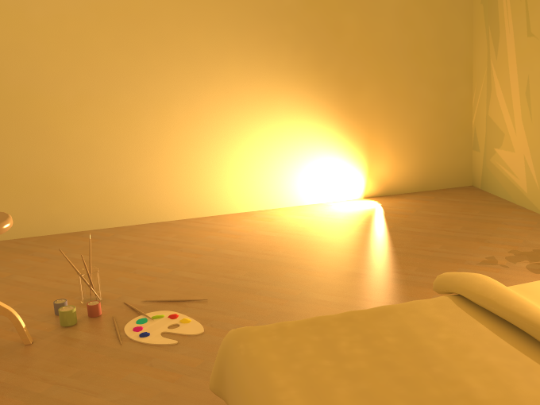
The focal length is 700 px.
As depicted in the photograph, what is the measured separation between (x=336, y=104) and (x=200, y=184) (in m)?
1.09

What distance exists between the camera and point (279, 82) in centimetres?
477

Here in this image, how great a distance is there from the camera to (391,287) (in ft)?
11.1

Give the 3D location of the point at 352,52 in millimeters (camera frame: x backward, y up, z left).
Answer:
(-4832, 1044, -576)

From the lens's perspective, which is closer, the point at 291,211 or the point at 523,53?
the point at 523,53

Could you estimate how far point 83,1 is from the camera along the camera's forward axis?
438 cm

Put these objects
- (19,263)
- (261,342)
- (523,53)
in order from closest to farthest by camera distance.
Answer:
(261,342) < (19,263) < (523,53)

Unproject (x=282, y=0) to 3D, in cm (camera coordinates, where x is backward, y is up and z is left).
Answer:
(-464, 134, -8)

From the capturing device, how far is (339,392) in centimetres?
166

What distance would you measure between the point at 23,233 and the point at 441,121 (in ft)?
9.79

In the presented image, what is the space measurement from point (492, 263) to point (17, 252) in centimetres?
277

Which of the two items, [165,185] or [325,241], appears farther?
[165,185]

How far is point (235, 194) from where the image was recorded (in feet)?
16.0

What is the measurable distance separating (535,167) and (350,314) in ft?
9.28

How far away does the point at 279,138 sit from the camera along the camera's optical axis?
15.9 ft

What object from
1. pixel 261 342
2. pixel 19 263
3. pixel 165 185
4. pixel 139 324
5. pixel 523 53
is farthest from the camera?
pixel 165 185

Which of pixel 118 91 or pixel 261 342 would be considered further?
pixel 118 91

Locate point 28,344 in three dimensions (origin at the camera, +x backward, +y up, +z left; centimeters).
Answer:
(-306, -59, 101)

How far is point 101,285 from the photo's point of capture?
3693 mm

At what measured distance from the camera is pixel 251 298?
11.1 ft

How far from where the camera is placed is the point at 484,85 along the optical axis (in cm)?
493

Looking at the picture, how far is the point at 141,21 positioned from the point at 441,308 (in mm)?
3102

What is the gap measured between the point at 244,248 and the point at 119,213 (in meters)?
1.05
